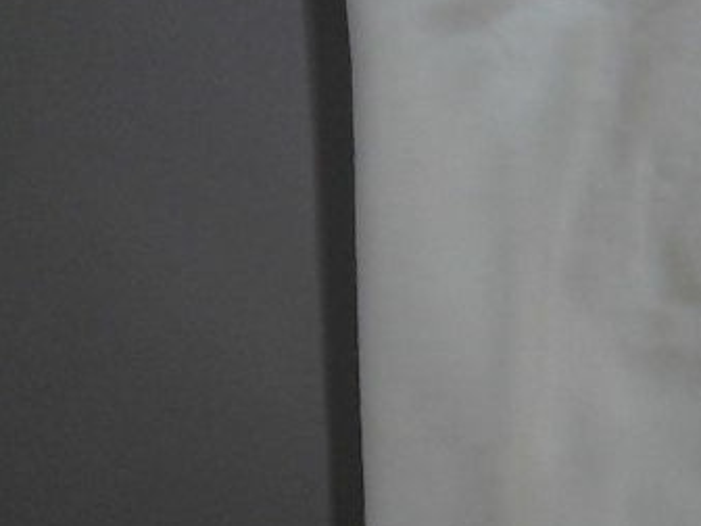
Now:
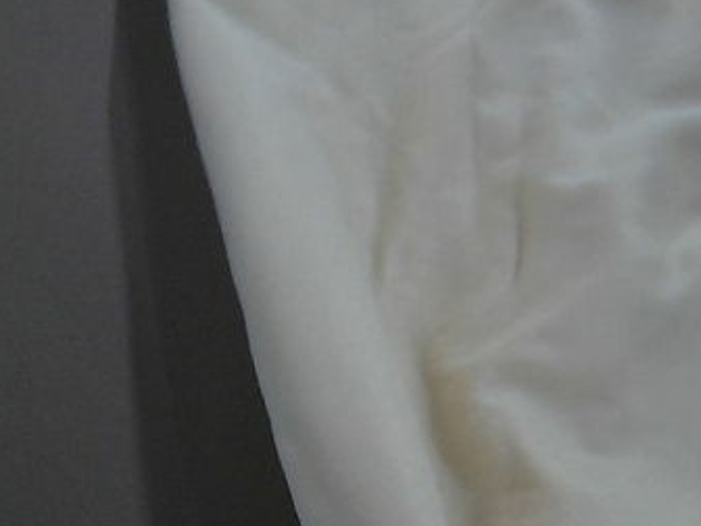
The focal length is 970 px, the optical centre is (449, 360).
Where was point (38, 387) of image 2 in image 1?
[200, 419]
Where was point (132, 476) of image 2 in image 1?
out of view
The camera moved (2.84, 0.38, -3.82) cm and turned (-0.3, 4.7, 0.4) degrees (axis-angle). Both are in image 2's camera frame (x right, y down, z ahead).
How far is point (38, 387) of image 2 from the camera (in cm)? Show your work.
Same point in image 1: (200, 419)
Lens distortion: small
With the camera's turn undone = (200, 419) rotated by (0.3, -4.7, -0.4) degrees = (114, 417)
Shift in x = 114 − 38 = 76 px
Pixels from centre = 114 − 449 = -335 px
Depth = (focal length × move right − pixels from centre × move ahead) ÷ shift = (970 × 2.84 − (-335) × (-3.82)) ÷ 76 = (2754.8 − 1279.7) ÷ 76 = 1475.1 ÷ 76 = 19.4 cm
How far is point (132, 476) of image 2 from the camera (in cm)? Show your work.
Same point in image 1: out of view, so can't triangulate
Depth ≈ 19.8 cm
